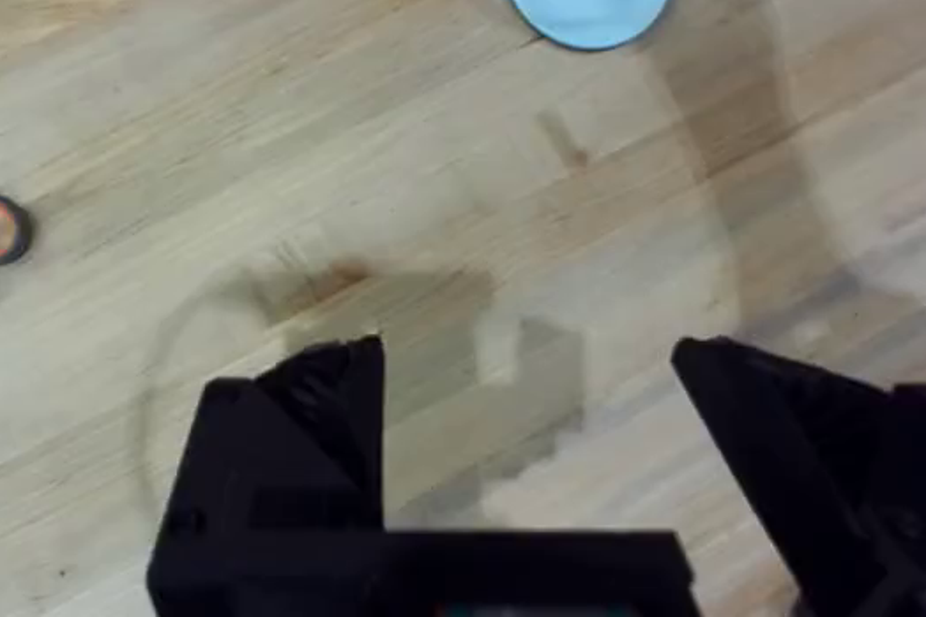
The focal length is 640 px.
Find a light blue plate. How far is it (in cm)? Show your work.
Position in the image: (591, 15)
Edges: (523, 15), (658, 15)
Size in the image = 658 - 523 = 135 px
True size ≈ 9.1 cm
Distance from the camera = focal length * true size / size in the image = 640 * 9.1 / 135 = 43.1 cm
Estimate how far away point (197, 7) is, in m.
0.417
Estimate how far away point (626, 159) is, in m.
0.431
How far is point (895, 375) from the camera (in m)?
0.435
